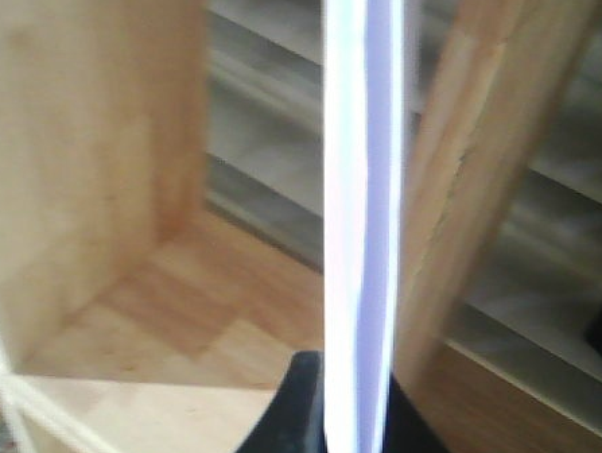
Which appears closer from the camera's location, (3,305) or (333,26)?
(333,26)

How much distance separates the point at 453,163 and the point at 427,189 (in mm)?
16

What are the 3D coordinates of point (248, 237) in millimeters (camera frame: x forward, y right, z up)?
(796, -63, -14)

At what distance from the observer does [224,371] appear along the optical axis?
0.672 metres

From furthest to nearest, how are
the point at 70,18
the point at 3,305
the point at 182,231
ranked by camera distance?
the point at 182,231 > the point at 3,305 > the point at 70,18

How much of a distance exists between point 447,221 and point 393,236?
0.634 ft

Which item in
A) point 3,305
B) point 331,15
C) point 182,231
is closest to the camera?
point 331,15

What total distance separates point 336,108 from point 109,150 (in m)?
0.568

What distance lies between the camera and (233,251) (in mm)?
781

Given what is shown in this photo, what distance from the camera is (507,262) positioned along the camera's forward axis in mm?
710

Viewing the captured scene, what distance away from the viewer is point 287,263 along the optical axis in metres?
0.778

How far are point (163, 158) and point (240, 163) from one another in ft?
0.542

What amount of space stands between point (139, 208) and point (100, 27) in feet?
0.699

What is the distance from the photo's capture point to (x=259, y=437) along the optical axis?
3.41 inches

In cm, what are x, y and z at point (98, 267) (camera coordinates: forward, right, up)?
(68.6, -20.3, -4.1)

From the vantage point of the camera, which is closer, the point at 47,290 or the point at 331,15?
the point at 331,15

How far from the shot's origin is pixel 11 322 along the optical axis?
61.2 centimetres

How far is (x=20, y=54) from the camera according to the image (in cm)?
48.4

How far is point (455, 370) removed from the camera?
722 mm

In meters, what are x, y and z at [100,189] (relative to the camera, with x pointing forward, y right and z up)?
(0.631, -0.185, 0.034)

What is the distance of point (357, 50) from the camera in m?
0.077

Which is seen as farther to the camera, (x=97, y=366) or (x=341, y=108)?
(x=97, y=366)

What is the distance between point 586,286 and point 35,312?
541mm
